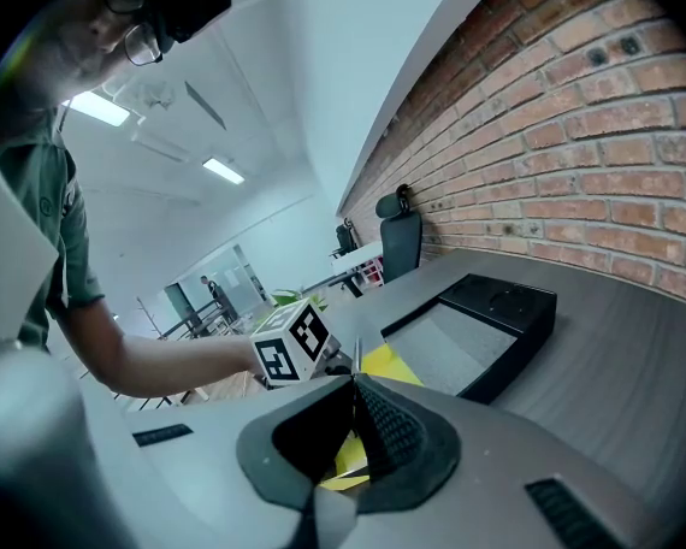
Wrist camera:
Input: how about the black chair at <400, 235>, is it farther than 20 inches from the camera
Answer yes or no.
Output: yes
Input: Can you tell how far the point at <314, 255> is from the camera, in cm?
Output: 428.3 centimeters
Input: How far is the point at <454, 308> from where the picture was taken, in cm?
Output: 30.4 centimeters
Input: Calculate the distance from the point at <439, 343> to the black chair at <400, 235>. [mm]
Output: 830 millimeters
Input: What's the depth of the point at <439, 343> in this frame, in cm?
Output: 25.2 centimeters
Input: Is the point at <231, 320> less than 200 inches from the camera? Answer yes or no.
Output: yes
